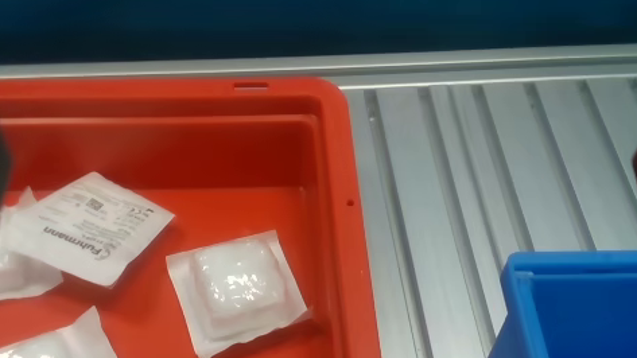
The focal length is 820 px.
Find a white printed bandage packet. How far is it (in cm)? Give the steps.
Pixel: (90, 228)
Edges: (38, 202), (138, 254)
Size in the image = sqrt((138 - 38)^2 + (254 - 202)^2) = 113 px
Physical size: about 7.0 cm
Distance = focal length * physical size / size in the image = 820 * 7.0 / 113 = 50.8 cm
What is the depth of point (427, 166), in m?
0.569
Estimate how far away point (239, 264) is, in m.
0.474
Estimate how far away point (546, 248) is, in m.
0.533
